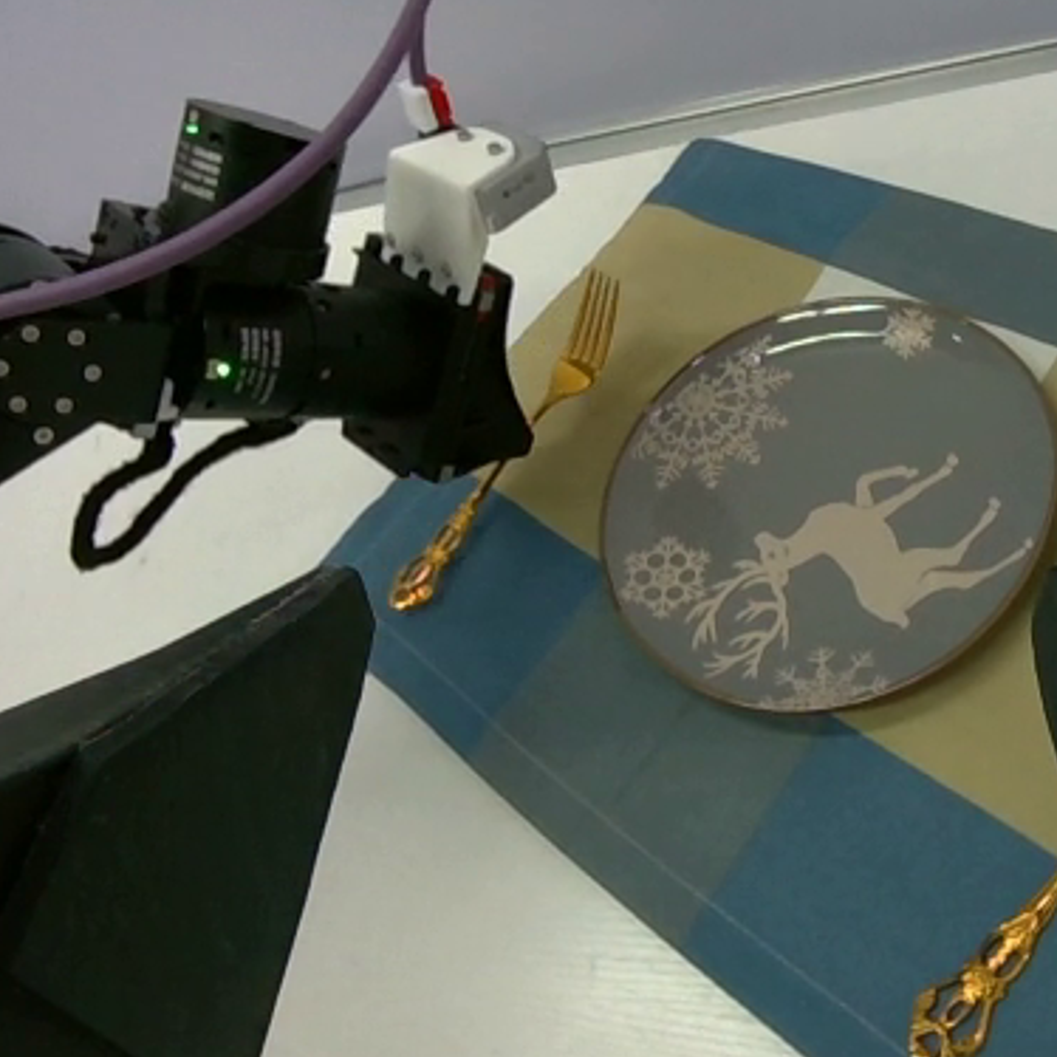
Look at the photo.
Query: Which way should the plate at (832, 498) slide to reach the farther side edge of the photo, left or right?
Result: left
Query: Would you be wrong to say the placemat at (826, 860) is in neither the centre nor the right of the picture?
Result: yes
